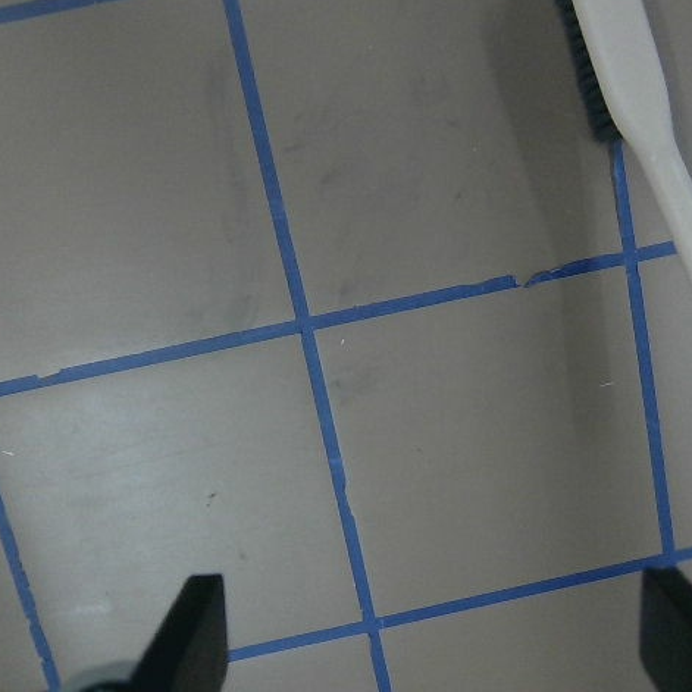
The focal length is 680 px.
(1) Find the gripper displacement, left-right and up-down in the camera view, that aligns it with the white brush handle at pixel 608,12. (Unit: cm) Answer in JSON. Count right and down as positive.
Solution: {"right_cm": 12.5, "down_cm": -23.1}
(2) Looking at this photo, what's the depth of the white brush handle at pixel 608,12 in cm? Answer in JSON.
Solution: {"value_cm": 40.6}
